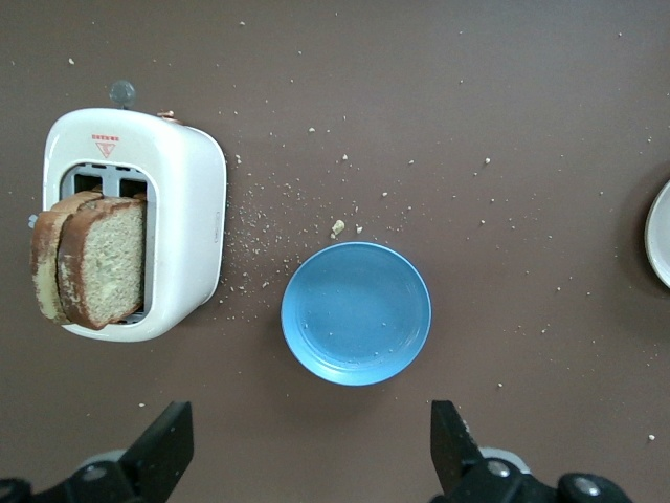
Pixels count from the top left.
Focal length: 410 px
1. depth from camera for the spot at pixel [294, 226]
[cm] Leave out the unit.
53.9
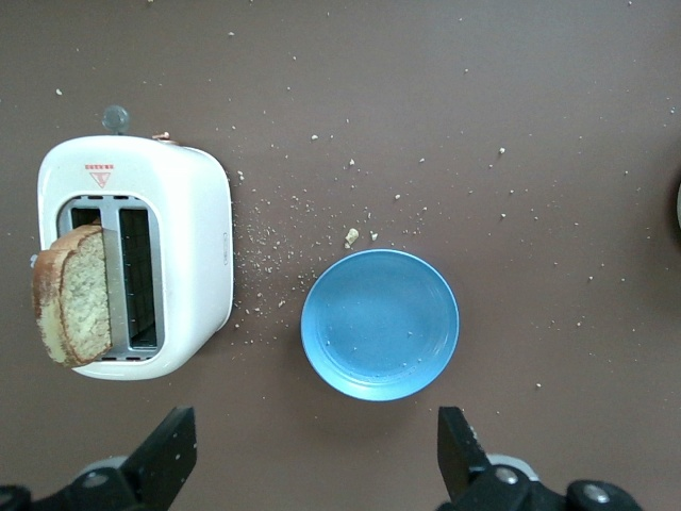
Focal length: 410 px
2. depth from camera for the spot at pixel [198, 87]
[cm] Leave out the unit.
48.9
